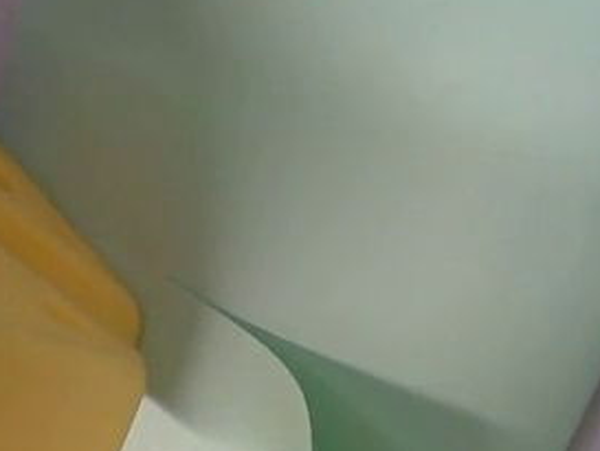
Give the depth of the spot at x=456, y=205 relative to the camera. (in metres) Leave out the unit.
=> 0.090
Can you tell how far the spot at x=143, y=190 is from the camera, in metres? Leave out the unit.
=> 0.111
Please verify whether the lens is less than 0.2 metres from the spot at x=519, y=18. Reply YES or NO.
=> YES.
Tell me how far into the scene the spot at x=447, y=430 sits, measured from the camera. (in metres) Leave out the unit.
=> 0.087
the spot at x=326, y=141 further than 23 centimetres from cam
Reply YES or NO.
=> NO.
